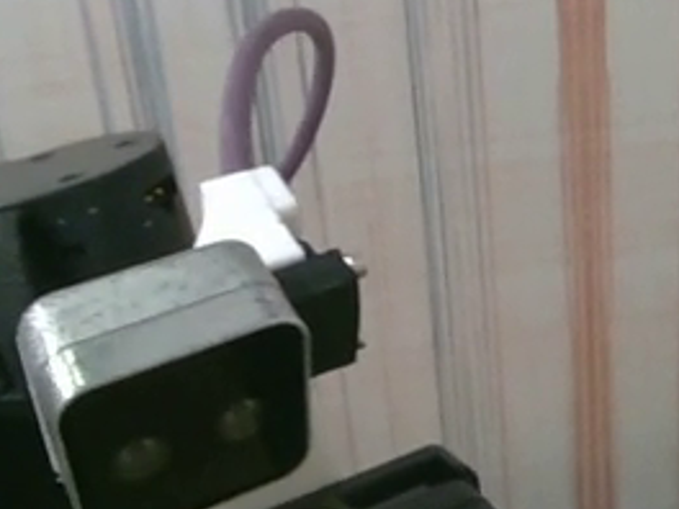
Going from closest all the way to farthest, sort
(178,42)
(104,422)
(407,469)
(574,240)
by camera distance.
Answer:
(104,422) < (407,469) < (178,42) < (574,240)

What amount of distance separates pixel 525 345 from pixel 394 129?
7.90 inches

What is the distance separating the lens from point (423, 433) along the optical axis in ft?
2.607

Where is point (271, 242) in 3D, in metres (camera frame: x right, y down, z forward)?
(-0.012, -0.002, 0.185)

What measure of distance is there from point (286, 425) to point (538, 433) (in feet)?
2.164

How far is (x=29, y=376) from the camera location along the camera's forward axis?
0.159 metres

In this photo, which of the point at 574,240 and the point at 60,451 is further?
the point at 574,240

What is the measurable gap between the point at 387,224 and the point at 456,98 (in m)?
0.103

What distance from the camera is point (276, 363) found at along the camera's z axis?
0.163 meters

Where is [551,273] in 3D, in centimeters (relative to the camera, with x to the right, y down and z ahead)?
(15.8, 1.4, 75.5)

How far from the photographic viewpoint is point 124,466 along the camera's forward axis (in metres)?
0.161

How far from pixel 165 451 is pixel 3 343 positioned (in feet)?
0.353

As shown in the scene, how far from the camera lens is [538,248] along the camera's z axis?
2.447 feet

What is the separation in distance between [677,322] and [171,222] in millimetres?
610

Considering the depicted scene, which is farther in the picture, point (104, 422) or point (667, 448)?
point (667, 448)

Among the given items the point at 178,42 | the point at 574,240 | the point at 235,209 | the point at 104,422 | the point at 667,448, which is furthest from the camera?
the point at 667,448

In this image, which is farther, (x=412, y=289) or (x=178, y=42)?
(x=412, y=289)

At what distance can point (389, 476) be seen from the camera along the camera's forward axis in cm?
21.7

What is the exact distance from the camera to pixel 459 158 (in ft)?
2.349

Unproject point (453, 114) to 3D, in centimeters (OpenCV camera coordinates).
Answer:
(8.0, -9.8, 70.4)

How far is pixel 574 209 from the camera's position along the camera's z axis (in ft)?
2.418

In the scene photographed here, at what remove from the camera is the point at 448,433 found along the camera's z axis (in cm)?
79.6

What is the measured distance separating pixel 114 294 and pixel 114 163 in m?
0.094
